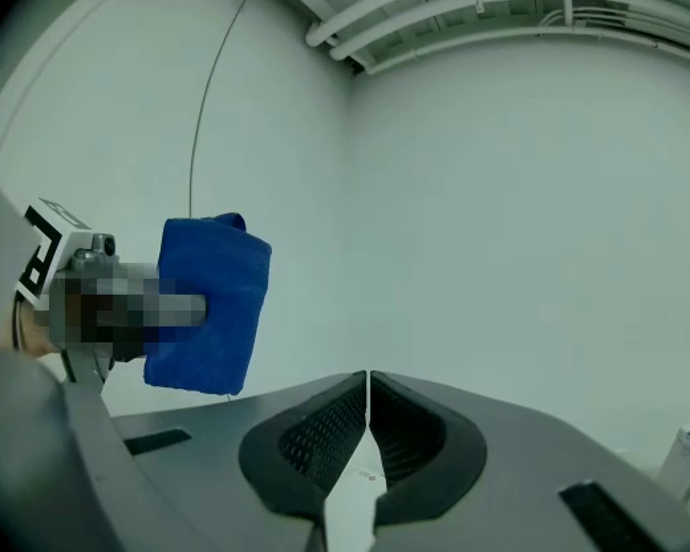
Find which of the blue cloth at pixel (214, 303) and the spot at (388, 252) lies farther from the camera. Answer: The spot at (388, 252)
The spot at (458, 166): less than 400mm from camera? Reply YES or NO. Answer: NO
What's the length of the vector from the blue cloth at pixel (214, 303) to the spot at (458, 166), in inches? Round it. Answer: 41in
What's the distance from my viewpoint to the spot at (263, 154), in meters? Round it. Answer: 0.77m
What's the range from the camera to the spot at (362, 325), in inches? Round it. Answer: 42in
